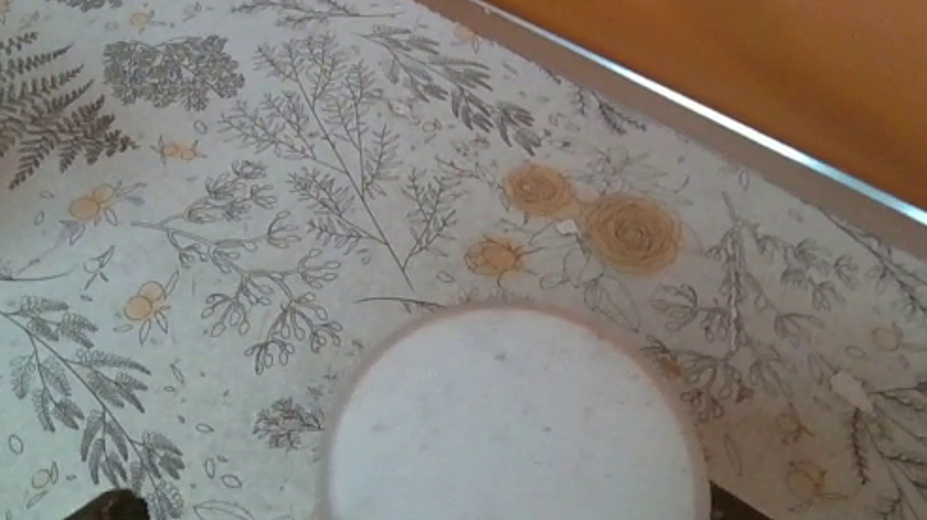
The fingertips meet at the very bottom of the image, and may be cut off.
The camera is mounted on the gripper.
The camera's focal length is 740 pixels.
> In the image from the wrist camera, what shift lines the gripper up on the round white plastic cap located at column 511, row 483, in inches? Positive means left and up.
-0.4, 0.8
